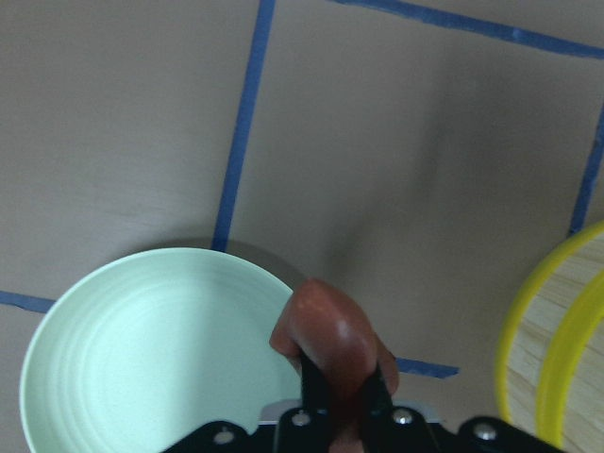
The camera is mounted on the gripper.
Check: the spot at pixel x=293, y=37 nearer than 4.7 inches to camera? no
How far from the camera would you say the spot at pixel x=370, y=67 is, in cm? 29.1 centimetres, roughly.
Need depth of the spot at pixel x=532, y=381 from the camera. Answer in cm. Somewhere near 28.0 centimetres.
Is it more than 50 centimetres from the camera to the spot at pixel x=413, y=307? no
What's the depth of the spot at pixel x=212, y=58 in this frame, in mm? Roughly 283 millimetres from the viewpoint.
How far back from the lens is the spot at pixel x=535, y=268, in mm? The camera is 319 millimetres from the spot at pixel x=535, y=268.
